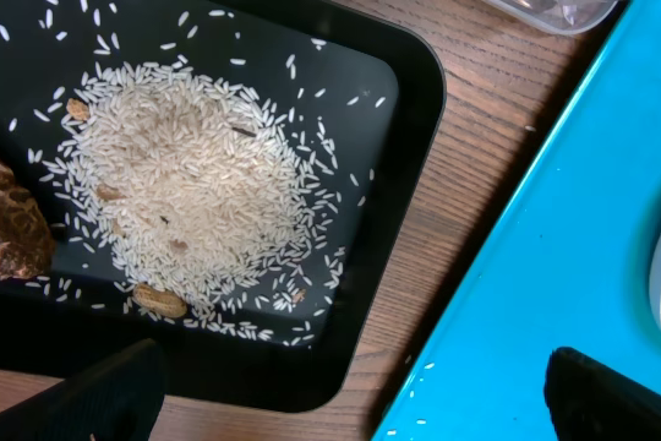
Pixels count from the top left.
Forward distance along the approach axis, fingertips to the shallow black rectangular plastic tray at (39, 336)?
8.2 centimetres ahead.
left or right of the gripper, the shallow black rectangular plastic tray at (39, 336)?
left
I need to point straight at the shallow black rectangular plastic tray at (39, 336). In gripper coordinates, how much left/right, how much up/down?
Shift 16.0 centimetres to the left and 6.8 centimetres down.
